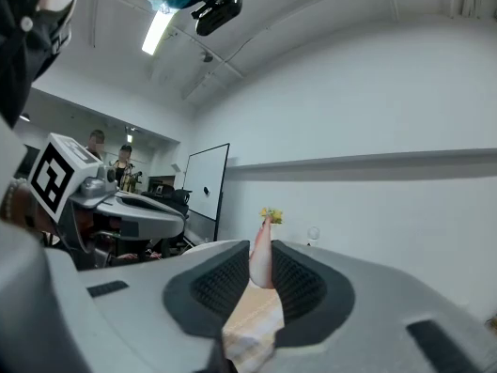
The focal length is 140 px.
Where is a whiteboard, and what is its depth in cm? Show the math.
Pixel: (205, 171)
Edges: (198, 212), (209, 149)
Apparent size = sqrt((209 - 198)^2 + (212 - 149)^2) = 64 px
True size: about 90.2 cm
Depth = focal length * true size / apparent size = 140 * 90.2 / 64 = 197.3 cm
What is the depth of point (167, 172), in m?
3.854
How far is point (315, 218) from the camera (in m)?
1.149
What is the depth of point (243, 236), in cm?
161.6
